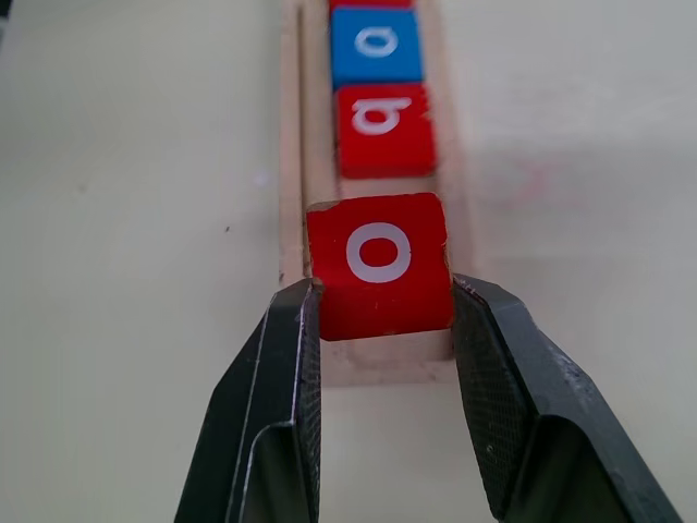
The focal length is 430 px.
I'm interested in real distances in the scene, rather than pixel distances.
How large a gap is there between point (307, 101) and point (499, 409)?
11.9cm

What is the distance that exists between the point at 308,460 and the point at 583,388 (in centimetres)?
4.1

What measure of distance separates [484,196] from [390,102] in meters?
0.044

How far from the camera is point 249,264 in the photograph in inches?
5.20

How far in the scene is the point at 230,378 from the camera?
65mm

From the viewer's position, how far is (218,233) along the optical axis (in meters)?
0.136

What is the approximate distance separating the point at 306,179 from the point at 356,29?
0.059m

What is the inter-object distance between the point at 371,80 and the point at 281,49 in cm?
3.6

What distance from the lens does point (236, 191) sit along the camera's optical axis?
0.459 feet

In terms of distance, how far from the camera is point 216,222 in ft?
0.448

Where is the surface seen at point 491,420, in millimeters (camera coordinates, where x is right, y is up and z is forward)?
(24, -26, 70)

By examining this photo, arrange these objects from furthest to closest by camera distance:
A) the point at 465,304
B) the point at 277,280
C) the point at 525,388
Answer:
1. the point at 277,280
2. the point at 465,304
3. the point at 525,388

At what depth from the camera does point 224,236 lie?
13.5 centimetres

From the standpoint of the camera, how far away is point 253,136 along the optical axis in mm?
146

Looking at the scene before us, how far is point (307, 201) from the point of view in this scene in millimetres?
137

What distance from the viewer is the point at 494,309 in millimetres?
77

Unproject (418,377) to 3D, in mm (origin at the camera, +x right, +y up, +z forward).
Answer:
(20, -31, 112)

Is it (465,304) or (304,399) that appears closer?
(304,399)

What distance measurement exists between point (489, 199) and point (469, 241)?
0.017m

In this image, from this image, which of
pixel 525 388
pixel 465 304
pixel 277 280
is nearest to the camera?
pixel 525 388

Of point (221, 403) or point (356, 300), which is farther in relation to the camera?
point (356, 300)

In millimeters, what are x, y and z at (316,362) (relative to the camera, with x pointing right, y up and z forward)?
(-5, -19, 81)
